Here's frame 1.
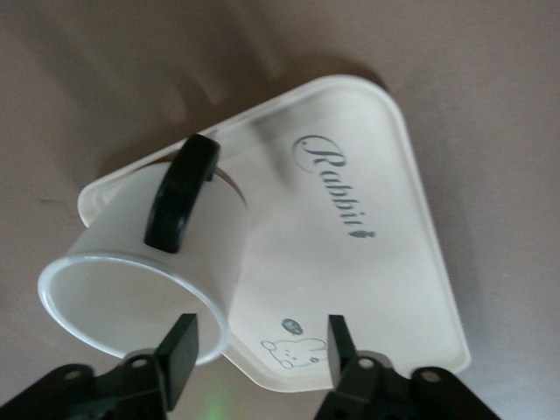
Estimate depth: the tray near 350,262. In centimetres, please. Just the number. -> 25.1
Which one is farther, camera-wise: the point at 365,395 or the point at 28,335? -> point at 28,335
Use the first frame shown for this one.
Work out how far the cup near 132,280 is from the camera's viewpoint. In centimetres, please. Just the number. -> 21.0
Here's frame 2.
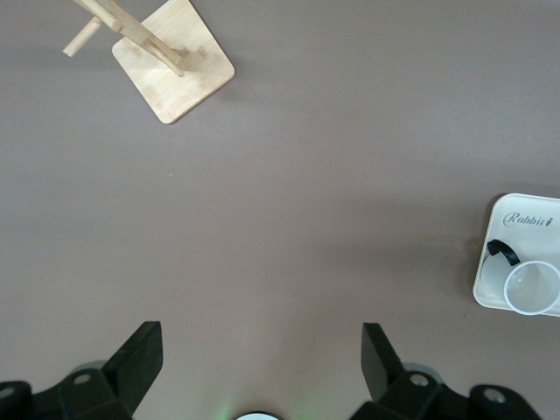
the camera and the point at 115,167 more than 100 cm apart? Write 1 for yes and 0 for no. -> 0
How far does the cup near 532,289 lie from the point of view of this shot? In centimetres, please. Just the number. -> 59.1
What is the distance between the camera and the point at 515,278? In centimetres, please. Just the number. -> 61.5
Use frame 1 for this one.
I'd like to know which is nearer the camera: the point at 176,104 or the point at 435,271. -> point at 176,104
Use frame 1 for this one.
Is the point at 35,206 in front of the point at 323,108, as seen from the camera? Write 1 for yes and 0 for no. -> 0
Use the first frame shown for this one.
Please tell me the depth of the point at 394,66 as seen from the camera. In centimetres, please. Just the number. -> 16.6
